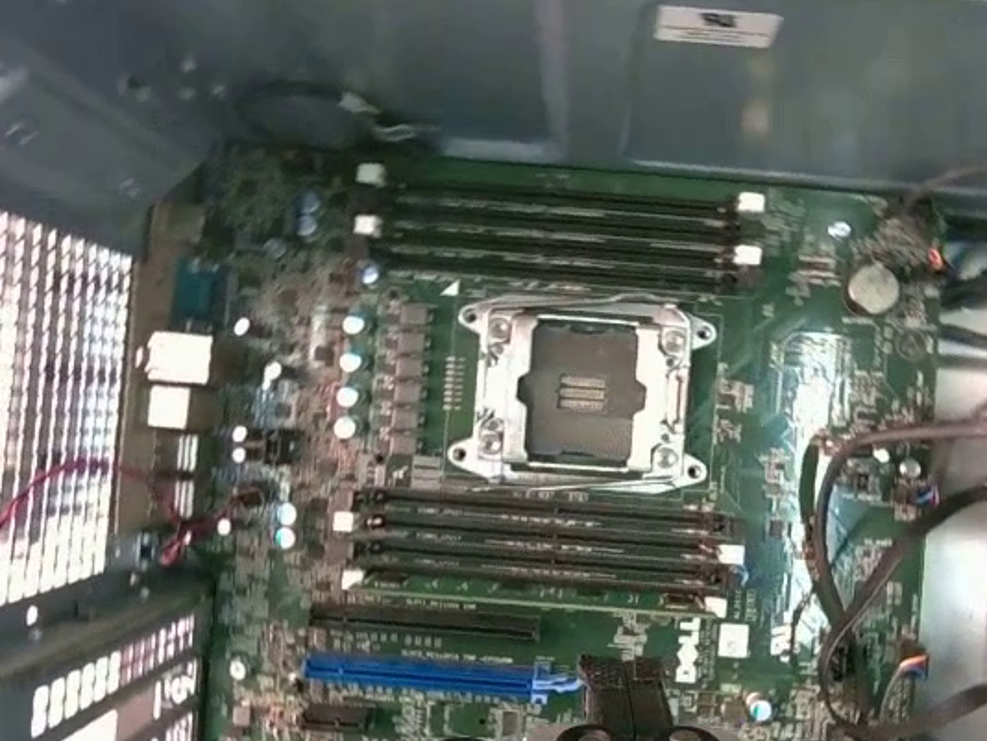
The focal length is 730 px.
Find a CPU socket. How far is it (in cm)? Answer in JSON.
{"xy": [581, 377], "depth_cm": 29.2}
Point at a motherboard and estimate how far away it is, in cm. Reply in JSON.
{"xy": [527, 396], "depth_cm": 29.1}
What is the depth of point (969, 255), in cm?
31.1
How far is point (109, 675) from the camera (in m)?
0.229
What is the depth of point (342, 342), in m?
0.294
